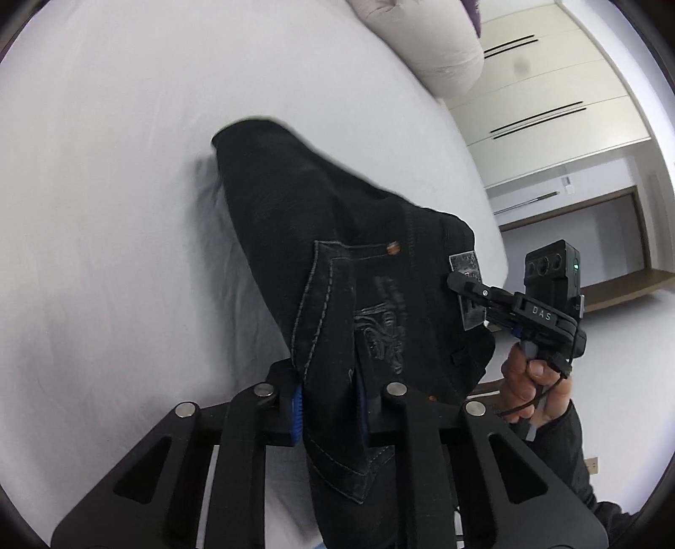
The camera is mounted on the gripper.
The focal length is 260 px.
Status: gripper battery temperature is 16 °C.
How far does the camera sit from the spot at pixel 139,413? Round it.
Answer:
around 10 centimetres
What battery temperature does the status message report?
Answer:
The reported battery temperature is 16 °C.
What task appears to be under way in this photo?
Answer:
Someone seems to be using hand-held grippers to handle or fold a piece of clothing.
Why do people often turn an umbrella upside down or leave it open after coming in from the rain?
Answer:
They do it so the water can drain off and the umbrella can dry.
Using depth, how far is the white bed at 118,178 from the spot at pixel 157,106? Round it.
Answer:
around 8 centimetres
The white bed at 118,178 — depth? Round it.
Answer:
around 12 centimetres
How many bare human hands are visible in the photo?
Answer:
One human hand is visible.
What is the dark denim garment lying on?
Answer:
A white sheeted surface
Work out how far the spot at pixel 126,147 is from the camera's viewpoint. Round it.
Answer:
around 12 centimetres
